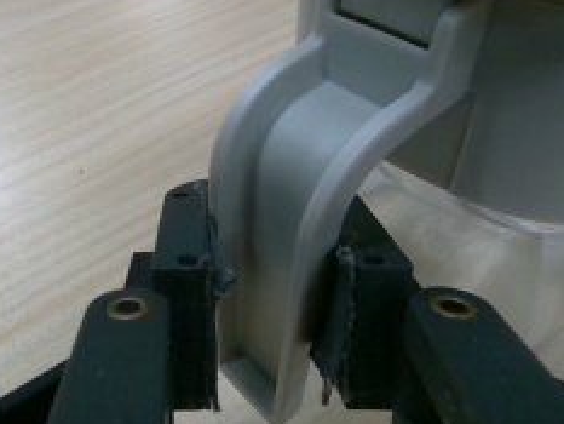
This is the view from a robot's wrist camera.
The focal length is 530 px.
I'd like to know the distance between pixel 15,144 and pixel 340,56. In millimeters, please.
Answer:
180 mm
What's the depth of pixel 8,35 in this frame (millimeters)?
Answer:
270 mm
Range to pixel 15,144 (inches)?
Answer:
8.1 in
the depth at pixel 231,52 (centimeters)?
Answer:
25.7 cm
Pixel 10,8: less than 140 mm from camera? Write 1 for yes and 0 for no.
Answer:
0
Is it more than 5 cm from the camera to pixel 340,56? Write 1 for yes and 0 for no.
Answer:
1
